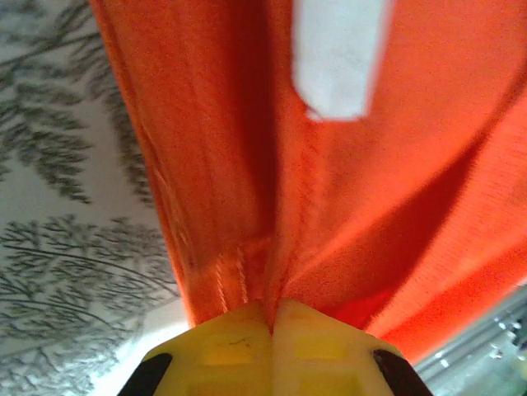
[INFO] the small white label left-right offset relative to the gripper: Right: 0.013 m
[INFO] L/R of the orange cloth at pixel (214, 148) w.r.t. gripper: Left
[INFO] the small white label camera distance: 0.066 m
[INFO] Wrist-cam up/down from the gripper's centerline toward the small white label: Up
